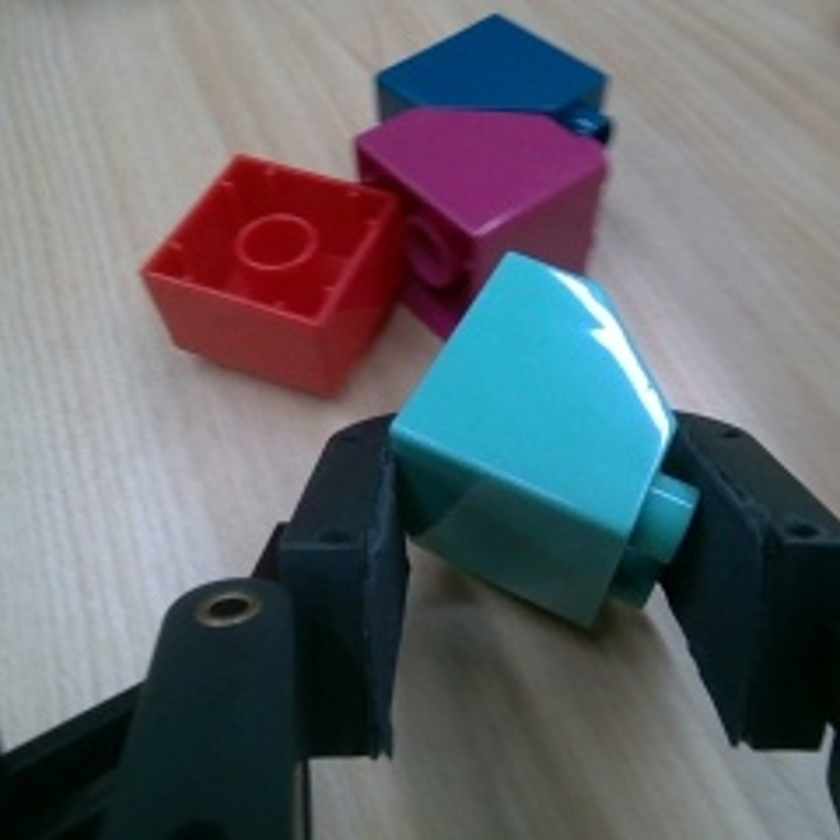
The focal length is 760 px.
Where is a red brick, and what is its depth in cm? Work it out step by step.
Location: (274, 271)
Edge pixels: (169, 235), (388, 308)
Apparent size = √((388 - 169)² + (308 - 235)²) = 231 px
Physical size ≈ 3.8 cm
Depth = focal length × physical size / apparent size = 760 × 3.8 / 231 = 12.5 cm
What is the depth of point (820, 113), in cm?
18.1
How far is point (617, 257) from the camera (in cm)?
15.3
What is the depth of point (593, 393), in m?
0.08
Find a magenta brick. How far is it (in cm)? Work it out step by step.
Location: (491, 194)
Edge pixels: (406, 229), (602, 153)
Apparent size = √((602 - 406)² + (229 - 153)²) = 210 px
Physical size ≈ 3.4 cm
Depth = focal length × physical size / apparent size = 760 × 3.4 / 210 = 12.3 cm
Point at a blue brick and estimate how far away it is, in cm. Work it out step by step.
Location: (491, 68)
Edge pixels: (399, 61), (604, 84)
Apparent size = √((604 - 399)² + (84 - 61)²) = 206 px
Physical size ≈ 3.7 cm
Depth = focal length × physical size / apparent size = 760 × 3.7 / 206 = 13.7 cm
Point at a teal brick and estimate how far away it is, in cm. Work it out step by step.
Location: (526, 428)
Edge pixels: (434, 364), (685, 531)
Apparent size = √((685 - 434)² + (531 - 364)²) = 301 px
Physical size ≈ 3.0 cm
Depth = focal length × physical size / apparent size = 760 × 3.0 / 301 = 7.6 cm
